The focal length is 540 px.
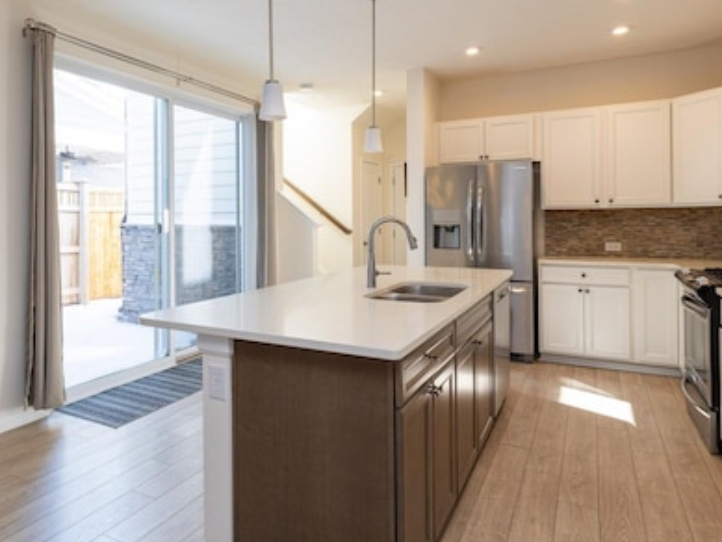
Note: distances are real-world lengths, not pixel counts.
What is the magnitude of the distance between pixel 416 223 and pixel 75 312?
3181 mm

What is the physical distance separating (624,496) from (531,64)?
394cm

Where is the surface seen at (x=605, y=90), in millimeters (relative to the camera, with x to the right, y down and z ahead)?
(2185, -1640, 5169)

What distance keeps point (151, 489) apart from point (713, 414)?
292 centimetres

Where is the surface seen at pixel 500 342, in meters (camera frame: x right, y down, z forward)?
(0.84, 0.44, 3.42)

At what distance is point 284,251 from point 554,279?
2811mm

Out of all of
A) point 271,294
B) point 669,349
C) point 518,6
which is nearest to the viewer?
point 271,294

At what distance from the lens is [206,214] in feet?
16.8

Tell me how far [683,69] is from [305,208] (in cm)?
406

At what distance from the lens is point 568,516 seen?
2358mm

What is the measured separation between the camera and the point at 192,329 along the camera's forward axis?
1736 millimetres

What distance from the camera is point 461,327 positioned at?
2304 millimetres

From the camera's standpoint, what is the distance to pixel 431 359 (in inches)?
73.6

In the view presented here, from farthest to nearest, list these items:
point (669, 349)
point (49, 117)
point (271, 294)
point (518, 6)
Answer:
point (669, 349), point (518, 6), point (49, 117), point (271, 294)

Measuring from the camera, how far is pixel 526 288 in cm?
492

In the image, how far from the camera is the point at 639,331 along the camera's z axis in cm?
462

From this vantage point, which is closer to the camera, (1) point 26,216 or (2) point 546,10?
(1) point 26,216

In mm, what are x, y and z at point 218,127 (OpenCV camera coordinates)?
(-1447, -1437, 5247)

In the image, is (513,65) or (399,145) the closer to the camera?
(513,65)

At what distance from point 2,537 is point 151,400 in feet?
5.66

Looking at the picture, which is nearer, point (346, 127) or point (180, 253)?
point (180, 253)

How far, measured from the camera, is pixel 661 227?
5052 mm

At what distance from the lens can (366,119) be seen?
22.7 ft
